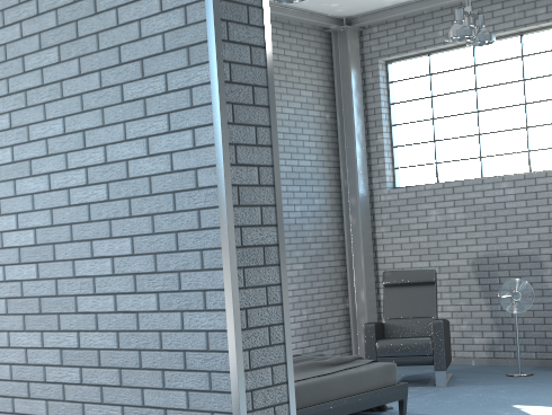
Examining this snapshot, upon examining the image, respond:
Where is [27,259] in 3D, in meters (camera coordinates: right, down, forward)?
(-1.05, 0.22, 4.15)

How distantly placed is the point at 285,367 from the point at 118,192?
915 mm

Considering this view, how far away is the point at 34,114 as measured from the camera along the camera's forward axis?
13.5 feet

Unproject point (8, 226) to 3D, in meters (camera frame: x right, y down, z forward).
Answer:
(-1.15, 0.08, 4.23)

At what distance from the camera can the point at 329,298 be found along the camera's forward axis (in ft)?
37.6

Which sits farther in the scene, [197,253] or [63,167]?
[63,167]

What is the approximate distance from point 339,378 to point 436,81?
5.08 meters

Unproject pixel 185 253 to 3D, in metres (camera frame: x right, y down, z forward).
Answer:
(-0.33, 0.16, 3.57)

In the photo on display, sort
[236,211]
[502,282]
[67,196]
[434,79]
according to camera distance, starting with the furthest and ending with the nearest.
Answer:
[434,79] > [502,282] > [67,196] > [236,211]

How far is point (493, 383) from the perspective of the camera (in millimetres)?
9400

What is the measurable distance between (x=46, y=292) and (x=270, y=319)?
1052 mm

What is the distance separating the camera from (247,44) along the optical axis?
11.8ft

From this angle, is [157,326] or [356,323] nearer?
[157,326]

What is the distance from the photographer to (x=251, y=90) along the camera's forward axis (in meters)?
3.60

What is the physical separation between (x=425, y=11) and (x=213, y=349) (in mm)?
8500

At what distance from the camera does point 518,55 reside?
428 inches

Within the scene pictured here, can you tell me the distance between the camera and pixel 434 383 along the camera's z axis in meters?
9.63

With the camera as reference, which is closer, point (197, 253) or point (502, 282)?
point (197, 253)

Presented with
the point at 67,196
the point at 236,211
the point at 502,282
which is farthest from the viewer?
the point at 502,282

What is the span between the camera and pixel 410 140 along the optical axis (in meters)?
11.7

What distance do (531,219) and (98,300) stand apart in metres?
7.48

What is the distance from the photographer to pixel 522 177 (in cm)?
1062

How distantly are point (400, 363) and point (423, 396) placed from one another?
2.18ft
